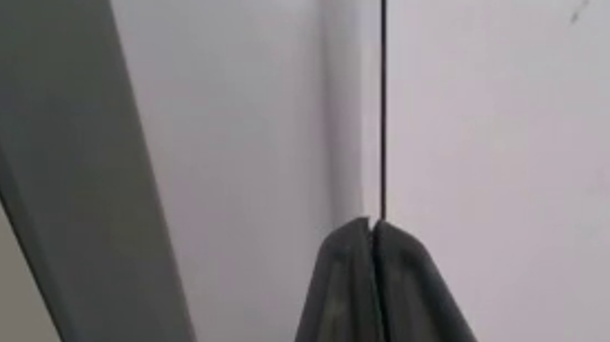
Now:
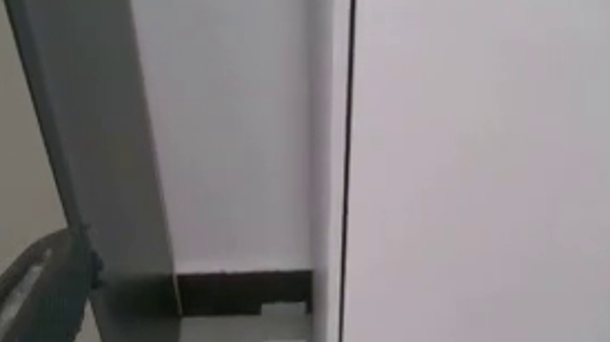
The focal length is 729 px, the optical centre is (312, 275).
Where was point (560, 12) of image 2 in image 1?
[578, 316]
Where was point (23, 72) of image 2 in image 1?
out of view
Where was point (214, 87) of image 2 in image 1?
[245, 273]
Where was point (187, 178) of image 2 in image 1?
out of view
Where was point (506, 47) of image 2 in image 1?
out of view
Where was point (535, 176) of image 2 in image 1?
out of view
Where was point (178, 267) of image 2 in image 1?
out of view
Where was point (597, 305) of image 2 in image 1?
out of view
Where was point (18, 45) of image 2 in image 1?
out of view
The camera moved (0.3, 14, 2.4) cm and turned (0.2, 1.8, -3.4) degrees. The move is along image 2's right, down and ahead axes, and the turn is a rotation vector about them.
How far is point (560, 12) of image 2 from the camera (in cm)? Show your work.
In image 1: (578, 316)
Lens distortion: small
Without the rotation = (578, 316) rotated by (-0.2, -1.8, 3.4) degrees = (549, 333)
Shift in y = 333 − 12 = 321 px
Pixels from centre = 333 − 275 = 58 px
Depth = (focal length × move down − pixels from centre × move ahead) ÷ shift = (729 × 14 − 58 × 2.4) ÷ 321 = (10206 − 139.2) ÷ 321 = 10066.8 ÷ 321 = 31.4 cm
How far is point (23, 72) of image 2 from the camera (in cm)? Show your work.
In image 1: out of view, so can't triangulate
Depth by eye ≈ 32.5 cm
